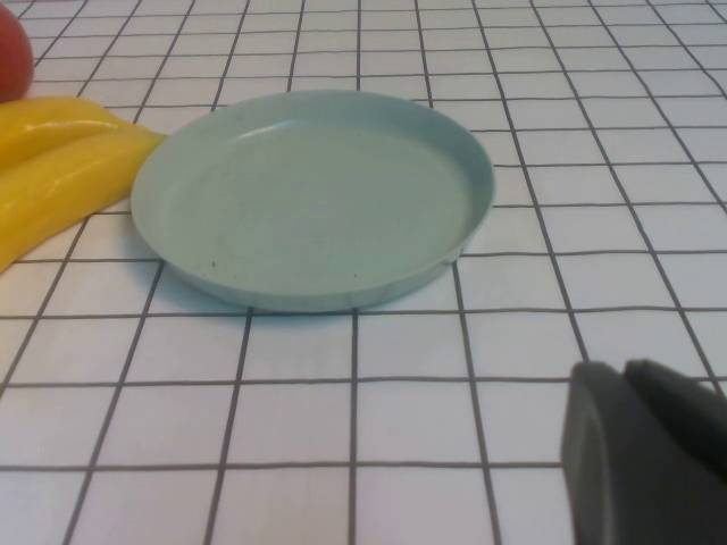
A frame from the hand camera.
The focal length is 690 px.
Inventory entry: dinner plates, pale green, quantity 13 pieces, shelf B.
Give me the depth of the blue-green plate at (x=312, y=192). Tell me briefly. From the lens, the blue-green plate at (x=312, y=192) is about 39.6cm away.
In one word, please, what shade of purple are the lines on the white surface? Black
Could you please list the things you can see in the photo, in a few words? Plate, yellow banana-like items, red round object, dark gripper, grid-lined surface.
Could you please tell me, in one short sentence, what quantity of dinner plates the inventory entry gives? The entry gives a quantity of 13 pieces.
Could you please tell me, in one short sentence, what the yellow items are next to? The yellow items are next to the pale green plate.
